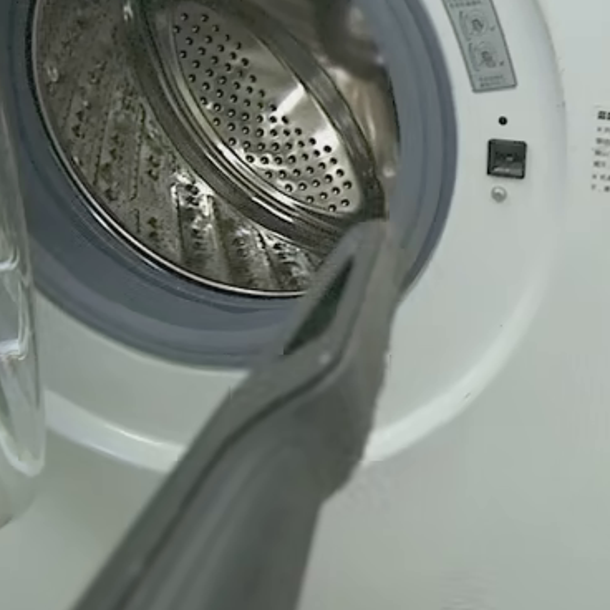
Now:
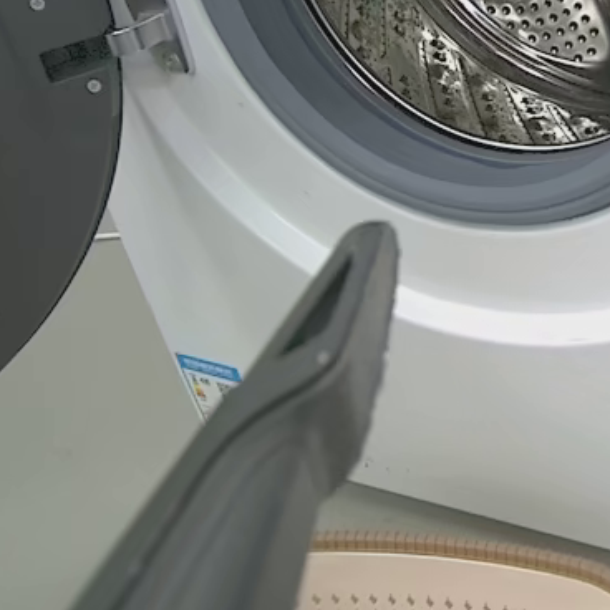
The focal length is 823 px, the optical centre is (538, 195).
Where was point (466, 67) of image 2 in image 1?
[220, 211]
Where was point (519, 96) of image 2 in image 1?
[271, 242]
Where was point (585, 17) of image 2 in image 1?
[340, 171]
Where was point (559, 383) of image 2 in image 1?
hidden
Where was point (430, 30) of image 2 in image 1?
[186, 175]
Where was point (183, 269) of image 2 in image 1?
out of view
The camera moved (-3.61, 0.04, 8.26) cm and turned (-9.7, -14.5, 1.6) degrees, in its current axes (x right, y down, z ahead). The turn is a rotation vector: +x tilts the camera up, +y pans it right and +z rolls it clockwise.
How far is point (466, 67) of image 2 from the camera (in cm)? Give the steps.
Same point in image 1: (220, 211)
Lens distortion: small
Without the rotation = (220, 211) rotated by (9.7, 14.5, -1.6) degrees = (439, 79)
Shift in x = 439 - 466 = -27 px
Pixels from centre = 439 - 538 = -99 px
Depth = (focal length * move right - pixels from centre * move ahead) / shift = (823 * (-3.61) - (-99) * 8.26) / (-27) = (-2971.03 - (-817.74)) / (-27) = -2153.29 / (-27) = 79.8 cm
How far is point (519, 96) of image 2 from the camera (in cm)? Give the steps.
Same point in image 1: (271, 242)
Lens distortion: small
Without the rotation = (271, 242) rotated by (9.7, 14.5, -1.6) degrees = (487, 107)
Shift in x = 487 - 519 = -32 px
Pixels from centre = 487 - 538 = -51 px
Depth = (focal length * move right - pixels from centre * move ahead) / shift = (823 * (-3.61) - (-51) * 8.26) / (-32) = (-2971.03 - (-421.26)) / (-32) = -2549.77 / (-32) = 79.7 cm
